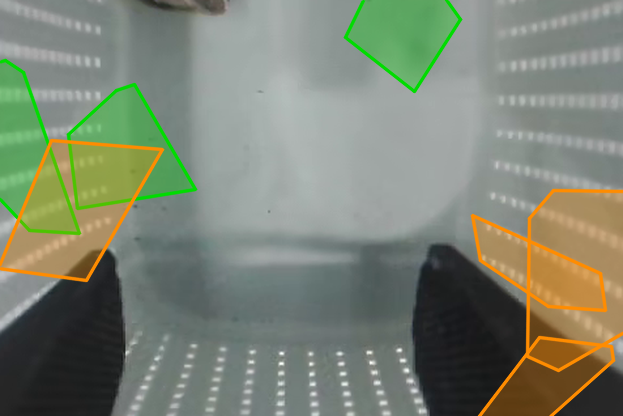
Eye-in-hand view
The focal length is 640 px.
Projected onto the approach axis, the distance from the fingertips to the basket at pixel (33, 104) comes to 7 centimeters.
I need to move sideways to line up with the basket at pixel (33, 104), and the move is 6 centimeters to the left.
